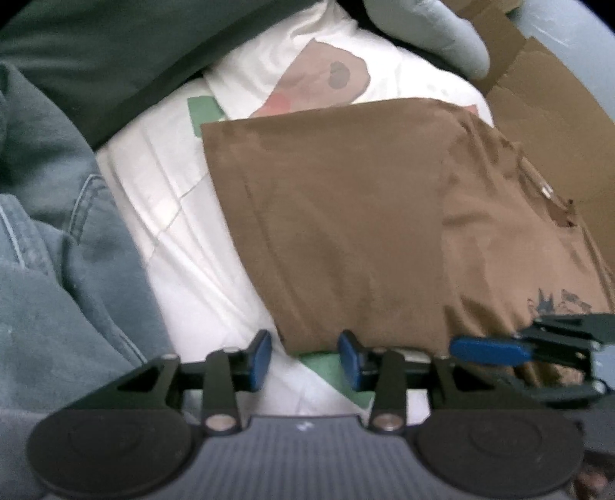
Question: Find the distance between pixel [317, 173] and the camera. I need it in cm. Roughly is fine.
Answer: approx. 19 centimetres

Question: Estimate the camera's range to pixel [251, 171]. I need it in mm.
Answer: approx. 179 millimetres

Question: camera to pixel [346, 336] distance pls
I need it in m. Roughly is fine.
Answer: approx. 0.13 metres

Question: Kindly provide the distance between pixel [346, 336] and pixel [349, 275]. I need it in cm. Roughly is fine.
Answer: approx. 4 centimetres

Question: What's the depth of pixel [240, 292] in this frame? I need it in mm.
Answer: approx. 155 millimetres

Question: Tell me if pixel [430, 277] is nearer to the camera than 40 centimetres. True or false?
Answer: true

